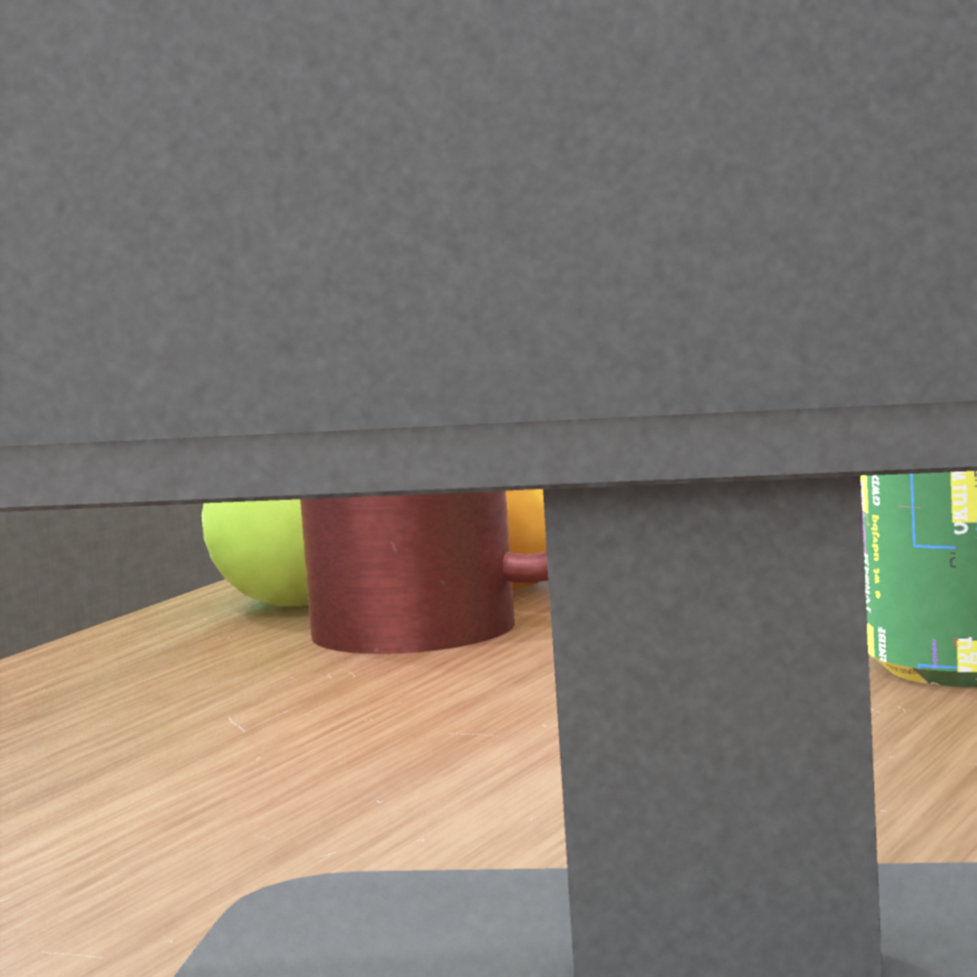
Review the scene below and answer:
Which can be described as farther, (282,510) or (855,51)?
(282,510)

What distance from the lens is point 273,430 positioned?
0.398 meters

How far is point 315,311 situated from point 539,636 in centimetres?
38.2

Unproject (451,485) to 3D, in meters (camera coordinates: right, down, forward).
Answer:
(-0.006, -0.001, 0.395)

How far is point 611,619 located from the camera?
0.404 metres

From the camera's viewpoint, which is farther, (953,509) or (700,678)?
(953,509)

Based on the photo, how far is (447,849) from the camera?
1.788 feet

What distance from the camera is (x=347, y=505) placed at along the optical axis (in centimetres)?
75.0

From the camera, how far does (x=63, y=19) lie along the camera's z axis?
392 mm

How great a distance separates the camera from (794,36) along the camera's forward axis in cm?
37.3

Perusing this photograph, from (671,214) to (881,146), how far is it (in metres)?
0.036

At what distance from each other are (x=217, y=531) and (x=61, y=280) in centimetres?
42.4

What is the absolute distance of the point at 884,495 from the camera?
66.2cm

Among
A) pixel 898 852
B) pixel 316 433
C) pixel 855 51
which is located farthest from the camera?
pixel 898 852

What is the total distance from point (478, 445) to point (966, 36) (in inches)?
4.13

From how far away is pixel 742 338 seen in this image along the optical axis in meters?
0.383

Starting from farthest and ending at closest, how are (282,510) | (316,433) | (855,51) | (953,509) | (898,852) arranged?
(282,510)
(953,509)
(898,852)
(316,433)
(855,51)

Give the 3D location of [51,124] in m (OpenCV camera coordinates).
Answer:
(-0.075, -0.063, 0.395)

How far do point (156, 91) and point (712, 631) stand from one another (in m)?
0.134

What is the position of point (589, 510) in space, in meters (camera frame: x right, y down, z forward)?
(0.018, 0.004, 0.402)

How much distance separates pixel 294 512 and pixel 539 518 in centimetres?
8.7

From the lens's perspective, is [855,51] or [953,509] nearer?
[855,51]

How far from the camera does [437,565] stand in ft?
2.461
